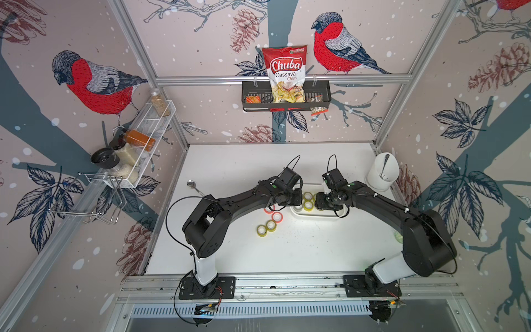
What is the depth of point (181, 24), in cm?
77.8
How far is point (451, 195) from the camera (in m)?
0.77
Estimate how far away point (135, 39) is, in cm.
79.4
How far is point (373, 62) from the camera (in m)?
0.92
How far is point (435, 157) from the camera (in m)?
0.83
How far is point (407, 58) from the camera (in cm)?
89.8
